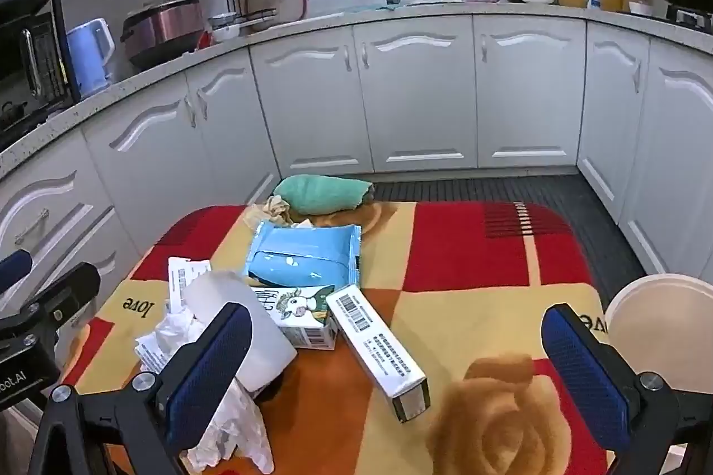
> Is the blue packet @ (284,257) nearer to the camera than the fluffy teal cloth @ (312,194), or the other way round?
the blue packet
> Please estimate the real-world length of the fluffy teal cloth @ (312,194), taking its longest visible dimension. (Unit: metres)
around 0.126 metres
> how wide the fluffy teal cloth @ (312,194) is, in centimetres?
around 5.1 centimetres
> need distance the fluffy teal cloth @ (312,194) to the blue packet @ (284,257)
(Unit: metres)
around 0.139 metres
